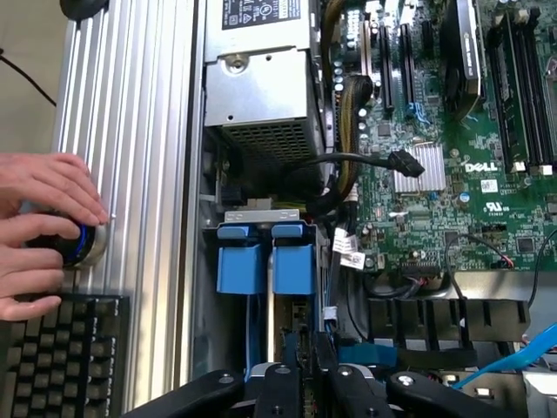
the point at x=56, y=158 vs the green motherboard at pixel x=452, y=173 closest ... The green motherboard at pixel x=452, y=173.
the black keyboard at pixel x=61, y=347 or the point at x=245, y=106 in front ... The point at x=245, y=106.
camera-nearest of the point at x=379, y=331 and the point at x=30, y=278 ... The point at x=379, y=331.
